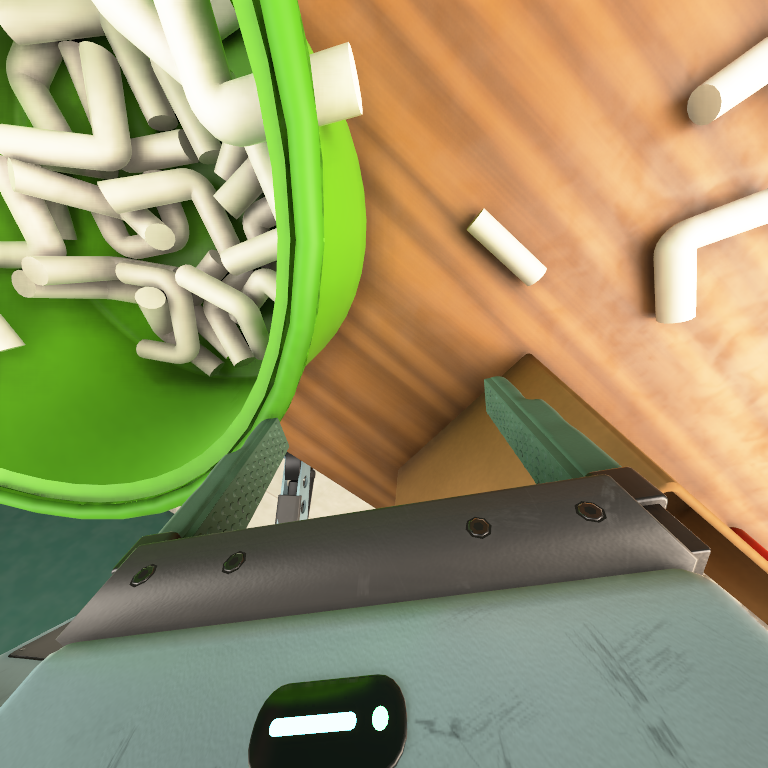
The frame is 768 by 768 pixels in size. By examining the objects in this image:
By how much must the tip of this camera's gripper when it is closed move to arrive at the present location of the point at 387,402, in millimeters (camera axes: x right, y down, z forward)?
(6, 10, 246)

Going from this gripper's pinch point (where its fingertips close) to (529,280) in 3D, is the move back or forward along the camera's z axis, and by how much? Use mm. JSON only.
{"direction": "forward", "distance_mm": 142}

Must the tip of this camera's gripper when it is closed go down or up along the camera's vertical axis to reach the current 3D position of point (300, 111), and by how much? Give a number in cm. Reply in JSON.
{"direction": "up", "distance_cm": 11.0}

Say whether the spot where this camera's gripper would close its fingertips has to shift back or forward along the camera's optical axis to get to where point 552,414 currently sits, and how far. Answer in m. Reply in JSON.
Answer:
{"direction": "back", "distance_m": 0.049}

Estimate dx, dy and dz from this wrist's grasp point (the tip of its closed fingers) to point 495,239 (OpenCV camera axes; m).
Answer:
(0.113, -0.161, 0.127)

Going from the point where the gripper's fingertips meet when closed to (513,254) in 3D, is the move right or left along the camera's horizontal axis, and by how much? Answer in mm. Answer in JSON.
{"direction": "right", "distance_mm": 133}

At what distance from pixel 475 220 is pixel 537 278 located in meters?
0.09

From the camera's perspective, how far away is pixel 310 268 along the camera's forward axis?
117 millimetres

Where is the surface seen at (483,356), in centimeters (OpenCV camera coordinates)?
(12.6, -3.5, 35.5)

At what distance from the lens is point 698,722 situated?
28mm

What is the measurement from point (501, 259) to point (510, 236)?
22mm

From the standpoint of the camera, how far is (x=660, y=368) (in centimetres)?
33.7

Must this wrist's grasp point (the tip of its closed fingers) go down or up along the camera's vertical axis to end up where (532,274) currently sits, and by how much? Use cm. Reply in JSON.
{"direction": "up", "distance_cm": 13.0}

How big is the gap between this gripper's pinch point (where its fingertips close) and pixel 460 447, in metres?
0.21

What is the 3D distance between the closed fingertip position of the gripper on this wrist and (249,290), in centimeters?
23.5

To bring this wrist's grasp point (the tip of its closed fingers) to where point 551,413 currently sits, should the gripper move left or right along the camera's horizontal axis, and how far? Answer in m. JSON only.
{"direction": "right", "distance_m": 0.063}

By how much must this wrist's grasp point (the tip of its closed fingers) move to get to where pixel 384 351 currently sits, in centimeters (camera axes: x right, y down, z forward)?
(0.2, -5.9, 21.5)

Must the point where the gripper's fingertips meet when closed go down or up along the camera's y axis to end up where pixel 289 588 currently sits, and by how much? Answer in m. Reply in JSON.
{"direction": "down", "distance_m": 0.021}

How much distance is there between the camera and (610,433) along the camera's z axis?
193 millimetres

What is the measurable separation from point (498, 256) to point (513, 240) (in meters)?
0.02
